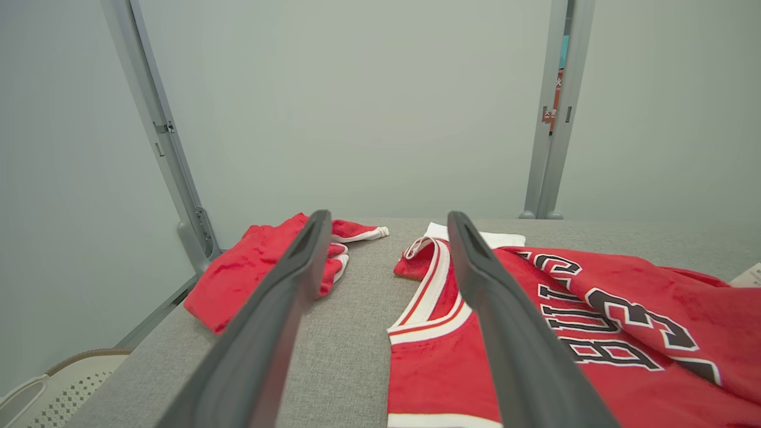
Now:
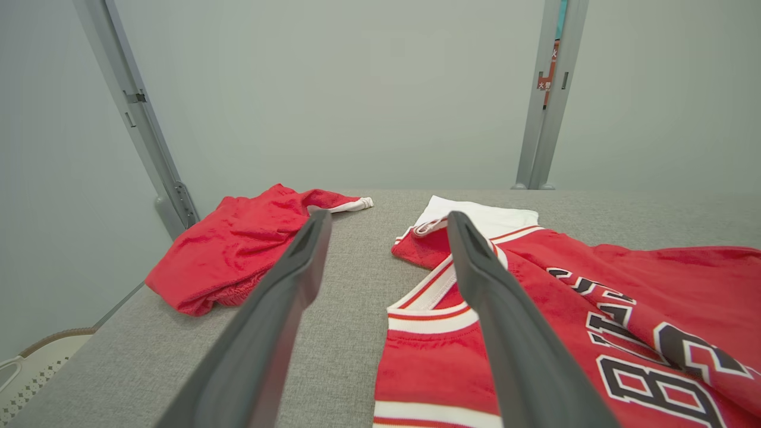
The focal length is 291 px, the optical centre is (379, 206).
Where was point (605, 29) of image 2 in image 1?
[604, 68]
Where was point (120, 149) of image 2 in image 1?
[149, 177]
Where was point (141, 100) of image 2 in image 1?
[169, 130]
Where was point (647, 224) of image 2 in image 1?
[649, 254]
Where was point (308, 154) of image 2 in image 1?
[324, 183]
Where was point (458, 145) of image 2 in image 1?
[467, 175]
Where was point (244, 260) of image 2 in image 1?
hidden
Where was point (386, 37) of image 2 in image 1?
[398, 76]
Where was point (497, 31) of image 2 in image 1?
[502, 71]
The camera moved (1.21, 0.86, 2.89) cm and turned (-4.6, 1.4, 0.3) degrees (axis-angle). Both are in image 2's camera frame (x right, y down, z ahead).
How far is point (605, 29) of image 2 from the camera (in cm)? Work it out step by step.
In image 1: (604, 68)
Lens distortion: too large to triangulate
Depth ≈ 54.8 cm
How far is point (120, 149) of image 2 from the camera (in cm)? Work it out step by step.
In image 1: (149, 177)
Lens distortion: too large to triangulate
Depth ≈ 63.8 cm
